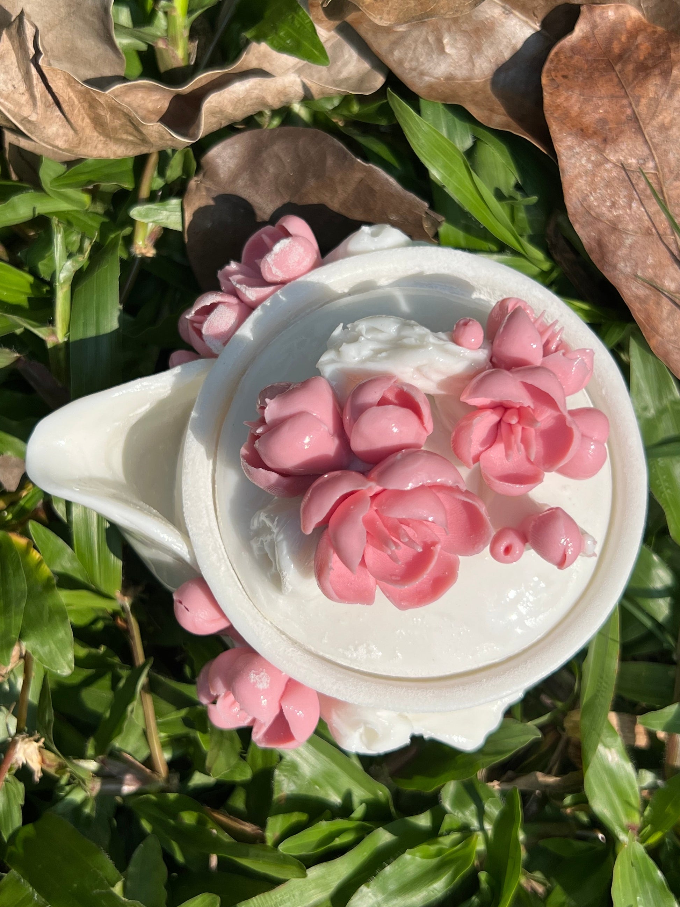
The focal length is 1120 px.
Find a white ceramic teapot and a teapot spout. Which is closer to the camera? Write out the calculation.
White ceramic teapot: at (212, 504), depth ≈ 20.0 cm
Teapot spout: at (126, 462), depth ≈ 22.0 cm
Compare the depths: 20.0 < 22.0
Closer: white ceramic teapot
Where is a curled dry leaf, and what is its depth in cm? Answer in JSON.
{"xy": [289, 188], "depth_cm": 24.9}
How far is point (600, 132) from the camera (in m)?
0.246
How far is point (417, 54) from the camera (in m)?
0.249
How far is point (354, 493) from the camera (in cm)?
16.2
